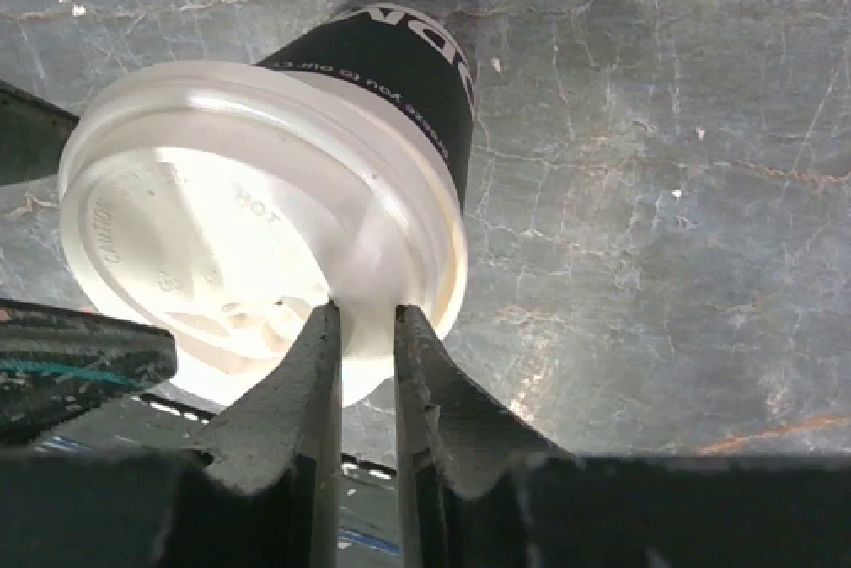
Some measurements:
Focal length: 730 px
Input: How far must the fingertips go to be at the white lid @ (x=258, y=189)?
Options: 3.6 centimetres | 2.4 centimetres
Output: 3.6 centimetres
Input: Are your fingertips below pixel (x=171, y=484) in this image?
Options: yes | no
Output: no
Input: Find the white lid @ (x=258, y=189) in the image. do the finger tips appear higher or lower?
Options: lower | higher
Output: lower
